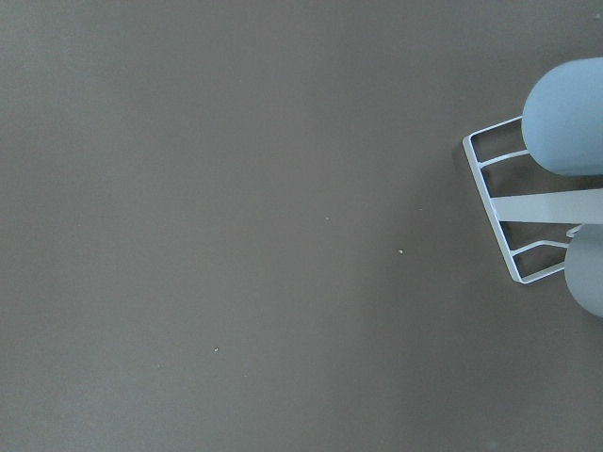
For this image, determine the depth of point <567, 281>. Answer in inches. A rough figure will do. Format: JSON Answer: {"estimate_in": 11}
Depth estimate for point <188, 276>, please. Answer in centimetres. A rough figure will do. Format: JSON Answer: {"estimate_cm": 36}
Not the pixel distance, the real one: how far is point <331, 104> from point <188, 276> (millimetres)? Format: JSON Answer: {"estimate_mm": 184}
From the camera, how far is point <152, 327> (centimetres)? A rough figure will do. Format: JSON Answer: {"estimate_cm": 37}
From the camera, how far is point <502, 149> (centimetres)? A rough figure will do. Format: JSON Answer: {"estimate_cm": 36}
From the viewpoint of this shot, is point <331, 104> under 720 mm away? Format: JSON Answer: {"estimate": true}
